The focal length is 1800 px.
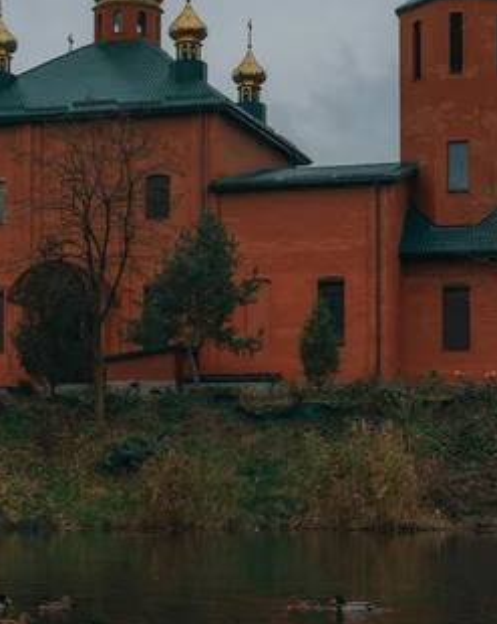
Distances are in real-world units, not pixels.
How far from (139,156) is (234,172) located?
203 inches

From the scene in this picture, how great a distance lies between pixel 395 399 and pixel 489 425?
2851mm

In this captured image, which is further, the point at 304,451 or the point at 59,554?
the point at 304,451

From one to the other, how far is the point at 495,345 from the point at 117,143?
13.4 m

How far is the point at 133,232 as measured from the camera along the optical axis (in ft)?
176

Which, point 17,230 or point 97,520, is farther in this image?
point 17,230

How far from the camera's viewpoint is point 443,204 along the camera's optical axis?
58.5 meters

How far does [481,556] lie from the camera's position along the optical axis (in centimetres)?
3297

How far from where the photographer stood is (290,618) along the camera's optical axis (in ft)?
72.6

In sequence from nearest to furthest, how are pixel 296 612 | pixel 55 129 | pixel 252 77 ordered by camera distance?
pixel 296 612 → pixel 55 129 → pixel 252 77

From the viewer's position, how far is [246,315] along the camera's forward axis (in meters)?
57.2

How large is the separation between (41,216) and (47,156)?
202 centimetres

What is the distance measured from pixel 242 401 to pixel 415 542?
1528 centimetres

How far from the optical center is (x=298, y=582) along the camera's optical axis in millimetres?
26900

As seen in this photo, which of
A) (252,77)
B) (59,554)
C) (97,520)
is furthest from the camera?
(252,77)

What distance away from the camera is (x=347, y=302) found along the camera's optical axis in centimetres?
5645

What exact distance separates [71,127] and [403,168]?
35.1 feet

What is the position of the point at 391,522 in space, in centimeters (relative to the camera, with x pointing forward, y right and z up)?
(3881, 305, -450)

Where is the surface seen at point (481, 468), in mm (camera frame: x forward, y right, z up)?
(46366, 5960, -3981)

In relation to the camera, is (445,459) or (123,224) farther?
(123,224)

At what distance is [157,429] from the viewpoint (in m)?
49.0

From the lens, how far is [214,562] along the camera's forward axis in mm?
30899

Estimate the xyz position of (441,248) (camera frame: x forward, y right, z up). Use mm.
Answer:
(56944, 6083, 2001)
